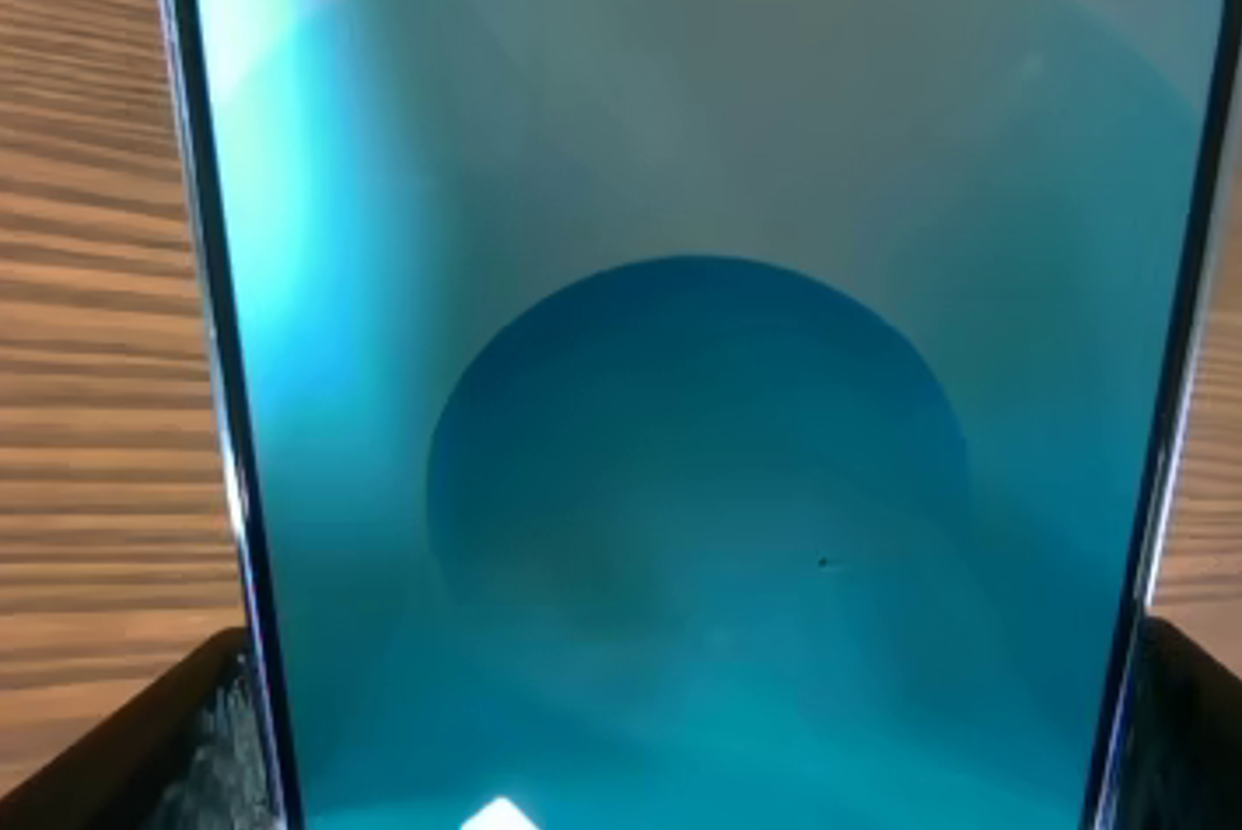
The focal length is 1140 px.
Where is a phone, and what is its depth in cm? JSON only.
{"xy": [704, 145], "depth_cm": 7.5}
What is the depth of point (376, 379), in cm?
7.9
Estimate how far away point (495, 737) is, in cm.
8.9
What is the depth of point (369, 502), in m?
0.082
